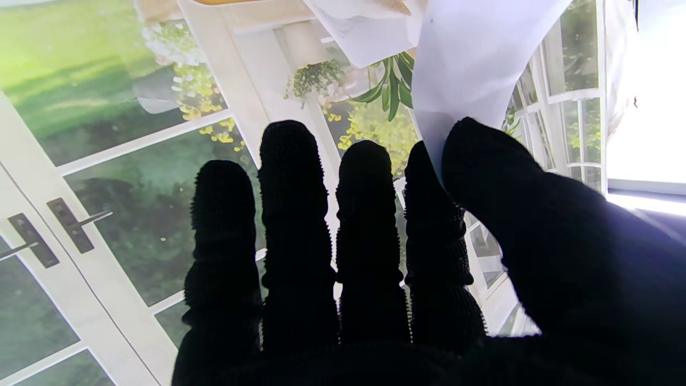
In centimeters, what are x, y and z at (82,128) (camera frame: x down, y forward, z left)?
(-7.4, 34.5, 31.9)

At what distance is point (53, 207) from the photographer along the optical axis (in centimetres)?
34.0

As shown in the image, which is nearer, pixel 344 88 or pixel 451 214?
pixel 451 214

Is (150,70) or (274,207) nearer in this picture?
(274,207)

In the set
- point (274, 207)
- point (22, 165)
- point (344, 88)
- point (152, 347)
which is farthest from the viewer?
point (344, 88)

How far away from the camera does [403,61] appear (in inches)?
22.22

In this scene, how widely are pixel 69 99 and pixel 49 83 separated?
2.4 centimetres

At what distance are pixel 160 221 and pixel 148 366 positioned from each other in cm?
20.3

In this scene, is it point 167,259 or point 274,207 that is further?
point 167,259

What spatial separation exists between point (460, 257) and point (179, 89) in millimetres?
419

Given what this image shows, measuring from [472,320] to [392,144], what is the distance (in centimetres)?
47.7

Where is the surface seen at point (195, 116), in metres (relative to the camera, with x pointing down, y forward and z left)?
(-0.102, 0.400, 0.212)

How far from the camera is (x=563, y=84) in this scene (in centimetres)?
83.8

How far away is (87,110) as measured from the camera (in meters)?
0.35

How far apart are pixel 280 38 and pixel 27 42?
29.2 centimetres

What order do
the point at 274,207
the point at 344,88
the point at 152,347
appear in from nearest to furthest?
the point at 274,207
the point at 152,347
the point at 344,88

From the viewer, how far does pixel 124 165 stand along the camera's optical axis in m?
0.37

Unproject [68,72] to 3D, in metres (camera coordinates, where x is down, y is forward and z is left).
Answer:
(-0.137, 0.334, 0.327)

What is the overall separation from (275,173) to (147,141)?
1.228 ft

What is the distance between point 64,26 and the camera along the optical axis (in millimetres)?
328

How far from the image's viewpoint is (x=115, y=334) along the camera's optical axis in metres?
0.38

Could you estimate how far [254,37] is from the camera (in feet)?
1.42

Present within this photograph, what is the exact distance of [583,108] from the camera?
33.98 inches
